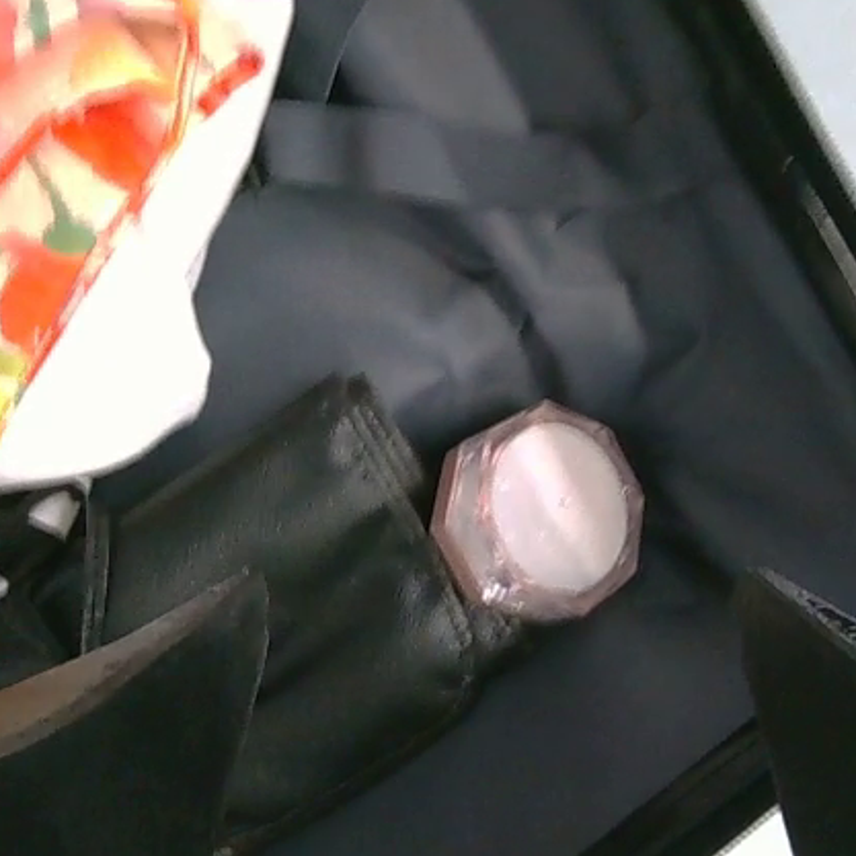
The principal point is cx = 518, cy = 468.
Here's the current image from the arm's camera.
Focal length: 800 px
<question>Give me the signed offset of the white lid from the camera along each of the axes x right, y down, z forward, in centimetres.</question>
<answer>(0.6, 1.2, 25.0)</answer>
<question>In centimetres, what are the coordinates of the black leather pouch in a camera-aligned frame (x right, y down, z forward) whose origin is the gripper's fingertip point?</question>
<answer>(-6.5, 3.2, 10.3)</answer>
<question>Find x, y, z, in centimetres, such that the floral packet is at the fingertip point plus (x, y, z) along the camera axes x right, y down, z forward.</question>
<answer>(-10.5, -7.2, 2.1)</answer>
